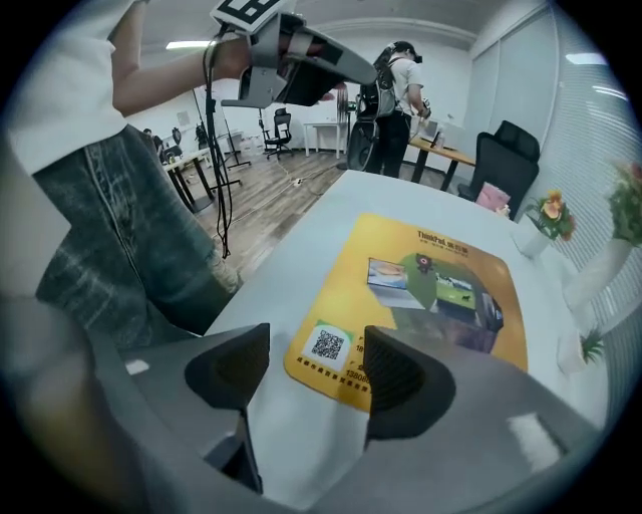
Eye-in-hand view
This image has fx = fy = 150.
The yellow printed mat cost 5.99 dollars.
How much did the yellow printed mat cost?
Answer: The yellow printed mat cost 5.99 dollars.
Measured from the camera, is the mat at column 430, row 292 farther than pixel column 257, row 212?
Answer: Nope
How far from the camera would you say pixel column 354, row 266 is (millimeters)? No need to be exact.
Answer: It's roughly 176 mm from the lens.
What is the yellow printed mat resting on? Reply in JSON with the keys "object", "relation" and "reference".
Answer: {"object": "yellow printed mat", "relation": "on", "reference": "white table"}
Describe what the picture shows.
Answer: A gripper reaches over a white table with a yellow printed mat and potted plants, while one person stands beside it holding a device and another person wearing a backpack stands further back.
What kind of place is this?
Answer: It looks like an office or workroom with desks, office chairs and a wooden-looking floor.
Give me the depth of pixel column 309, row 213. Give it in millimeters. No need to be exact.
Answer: It's roughly 251 mm from the lens.
